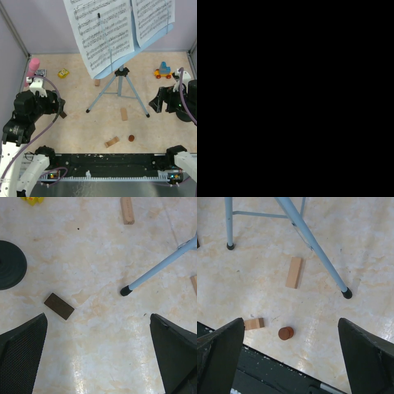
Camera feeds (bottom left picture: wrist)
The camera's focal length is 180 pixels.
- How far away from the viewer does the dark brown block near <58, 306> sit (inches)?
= 14.8
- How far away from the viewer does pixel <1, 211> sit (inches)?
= 16.1
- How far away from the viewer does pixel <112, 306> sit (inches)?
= 16.2
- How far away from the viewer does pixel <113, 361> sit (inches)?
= 15.2
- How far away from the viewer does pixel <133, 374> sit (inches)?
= 15.3
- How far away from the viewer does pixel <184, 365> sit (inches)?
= 3.6
